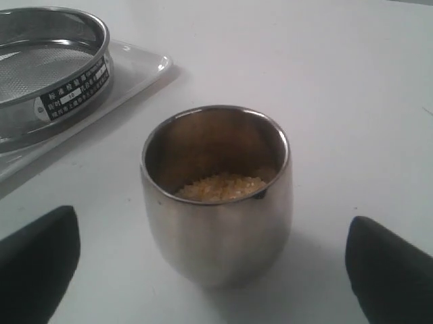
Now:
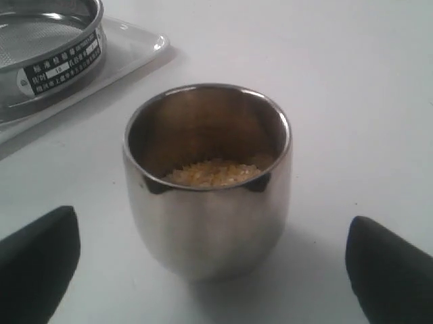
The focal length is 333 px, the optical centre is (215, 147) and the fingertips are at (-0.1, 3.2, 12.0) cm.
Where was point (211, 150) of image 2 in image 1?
[218, 165]
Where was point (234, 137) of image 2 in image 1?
[239, 152]
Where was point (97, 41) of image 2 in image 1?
[105, 66]
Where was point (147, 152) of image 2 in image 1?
[161, 171]
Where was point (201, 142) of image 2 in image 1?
[208, 158]
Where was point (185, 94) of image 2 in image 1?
[193, 116]
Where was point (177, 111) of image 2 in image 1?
[186, 132]
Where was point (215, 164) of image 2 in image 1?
[223, 178]
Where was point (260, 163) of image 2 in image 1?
[264, 176]
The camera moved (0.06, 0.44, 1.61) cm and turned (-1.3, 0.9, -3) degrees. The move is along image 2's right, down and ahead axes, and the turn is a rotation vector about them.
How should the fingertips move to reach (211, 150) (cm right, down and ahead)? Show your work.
Match in image 1: (218, 165)
Lens distortion: small
Without the rotation = (218, 165) rotated by (1.3, -0.9, 3) degrees = (212, 157)
Parallax in y = 157 - 150 = 7 px, too small to triangulate
Depth: about 17.9 cm
Right of the camera = (x - centre x) * depth / focal length = (211 - 215) * 17.9 / 333 = -0.2 cm
Down from the camera = (y - centre y) * depth / focal length = (150 - 147) * 17.9 / 333 = 0.2 cm
Offset = (right, down, depth) - fingertips = (-0.2, 0.2, 17.9) - (-0.1, 3.2, 12.0) = (-0.1, -3.0, 5.9) cm
Would the fingertips close on that exact spot? no
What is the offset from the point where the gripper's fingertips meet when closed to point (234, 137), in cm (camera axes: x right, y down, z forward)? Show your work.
Match in image 1: (239, 152)
Lens distortion: small
Without the rotation = (239, 152) rotated by (1.3, -0.9, 3) degrees = (234, 146)
Parallax in y = 146 - 137 = 9 px, too small to triangulate
Depth: about 17.2 cm
Right of the camera = (x - centre x) * depth / focal length = (234 - 215) * 17.2 / 333 = 1.0 cm
Down from the camera = (y - centre y) * depth / focal length = (137 - 147) * 17.2 / 333 = -0.5 cm
Offset = (right, down, depth) - fingertips = (1.0, -0.5, 17.2) - (-0.1, 3.2, 12.0) = (1.1, -3.7, 5.2) cm
Would the fingertips close on that exact spot? no
